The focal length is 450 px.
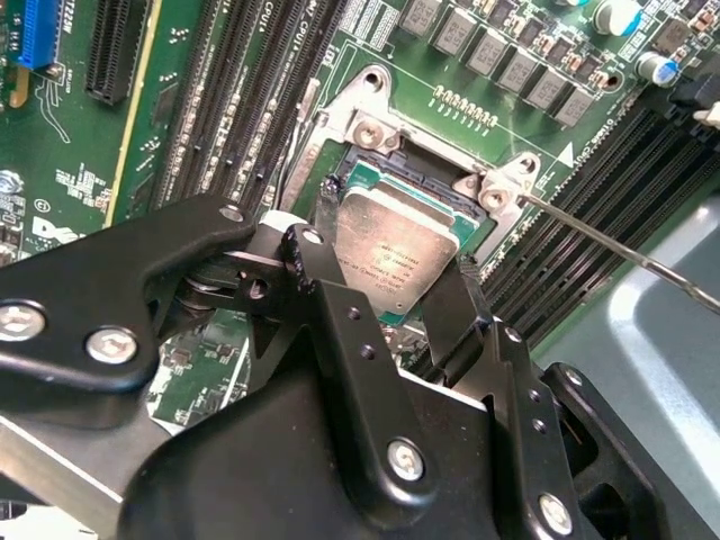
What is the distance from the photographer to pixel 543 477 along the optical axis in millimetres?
73

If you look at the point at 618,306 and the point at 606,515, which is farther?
the point at 618,306

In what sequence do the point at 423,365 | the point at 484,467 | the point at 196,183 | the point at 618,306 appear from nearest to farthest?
the point at 484,467 < the point at 196,183 < the point at 618,306 < the point at 423,365

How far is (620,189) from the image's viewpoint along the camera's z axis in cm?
14.7

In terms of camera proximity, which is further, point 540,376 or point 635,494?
point 540,376

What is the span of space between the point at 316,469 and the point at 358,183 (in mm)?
96

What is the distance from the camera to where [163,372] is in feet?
0.660

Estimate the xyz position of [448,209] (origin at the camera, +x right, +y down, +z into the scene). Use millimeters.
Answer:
(29, -19, 145)

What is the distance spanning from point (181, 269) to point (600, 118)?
127mm

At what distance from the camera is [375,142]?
13.2cm

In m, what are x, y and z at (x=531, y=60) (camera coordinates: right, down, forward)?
(0.046, -0.056, 0.118)

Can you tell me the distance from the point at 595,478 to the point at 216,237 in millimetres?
97

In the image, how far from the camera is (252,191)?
0.482 ft

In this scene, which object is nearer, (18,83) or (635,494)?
(635,494)

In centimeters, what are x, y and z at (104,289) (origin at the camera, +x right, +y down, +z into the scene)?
(-3.9, 0.3, 6.8)

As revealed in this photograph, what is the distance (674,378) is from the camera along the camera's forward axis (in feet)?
0.466

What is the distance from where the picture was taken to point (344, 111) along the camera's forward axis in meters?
0.132

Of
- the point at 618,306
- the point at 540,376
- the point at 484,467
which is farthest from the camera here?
the point at 618,306

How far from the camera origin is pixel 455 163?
0.138 m

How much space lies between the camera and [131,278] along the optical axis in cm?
7.3

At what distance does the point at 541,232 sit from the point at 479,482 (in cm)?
10.3
